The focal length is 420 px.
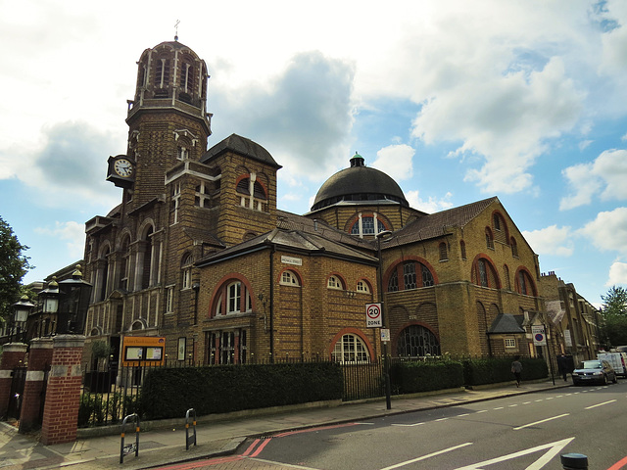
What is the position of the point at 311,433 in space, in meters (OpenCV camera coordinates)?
(-0.06, 5.12, 10.84)

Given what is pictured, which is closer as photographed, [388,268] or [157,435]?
[157,435]

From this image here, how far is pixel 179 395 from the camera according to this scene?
1198 cm

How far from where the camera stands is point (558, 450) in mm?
7770

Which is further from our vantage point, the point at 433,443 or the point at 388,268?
the point at 388,268

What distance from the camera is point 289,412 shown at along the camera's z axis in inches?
557

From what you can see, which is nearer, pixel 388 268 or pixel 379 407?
pixel 379 407

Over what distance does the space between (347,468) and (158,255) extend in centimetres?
2449

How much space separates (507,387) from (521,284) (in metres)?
13.4

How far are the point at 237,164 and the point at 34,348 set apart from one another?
17685 mm

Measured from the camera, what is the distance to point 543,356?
31.0m

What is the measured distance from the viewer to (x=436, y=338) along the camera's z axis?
91.3 ft

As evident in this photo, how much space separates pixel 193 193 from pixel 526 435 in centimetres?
2251

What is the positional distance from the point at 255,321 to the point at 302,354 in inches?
99.3

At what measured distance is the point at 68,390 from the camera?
391 inches

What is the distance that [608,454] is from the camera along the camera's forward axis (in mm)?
7535

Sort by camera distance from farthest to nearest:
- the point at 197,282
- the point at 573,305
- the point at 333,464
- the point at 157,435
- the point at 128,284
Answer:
the point at 573,305, the point at 128,284, the point at 197,282, the point at 157,435, the point at 333,464

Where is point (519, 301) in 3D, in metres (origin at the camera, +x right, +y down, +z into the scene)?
(16.30, 5.23, 33.19)

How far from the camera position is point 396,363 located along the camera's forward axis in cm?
1872

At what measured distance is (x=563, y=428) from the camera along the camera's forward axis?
33.4 ft

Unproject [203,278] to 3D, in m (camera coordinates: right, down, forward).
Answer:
(-5.92, 2.34, 22.53)

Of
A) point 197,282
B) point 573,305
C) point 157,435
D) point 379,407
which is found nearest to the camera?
point 157,435

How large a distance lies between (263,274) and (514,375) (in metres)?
17.0
